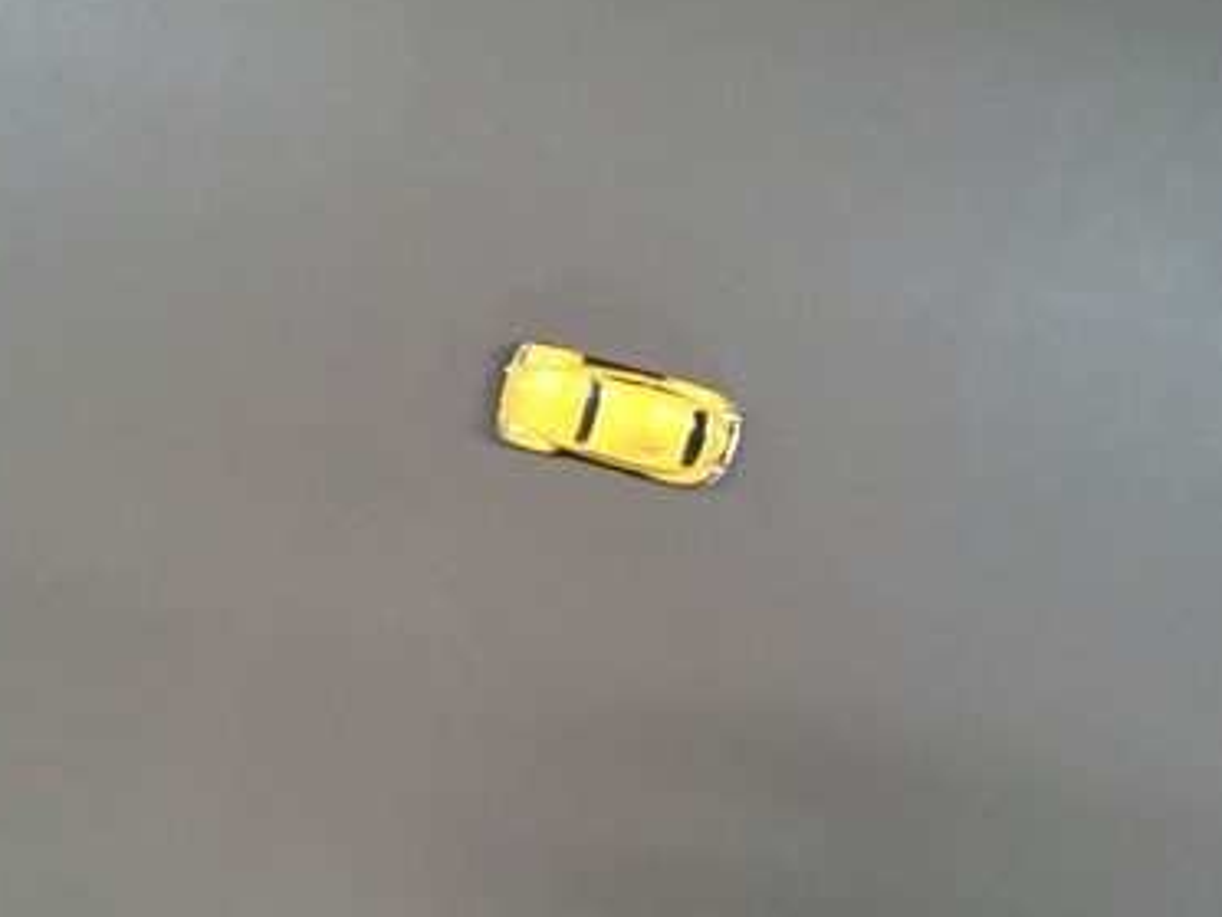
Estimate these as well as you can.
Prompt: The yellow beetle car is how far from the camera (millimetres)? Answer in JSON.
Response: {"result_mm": 564}

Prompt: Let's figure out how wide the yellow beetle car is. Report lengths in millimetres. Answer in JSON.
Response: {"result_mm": 44}

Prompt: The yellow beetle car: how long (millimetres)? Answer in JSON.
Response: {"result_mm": 107}

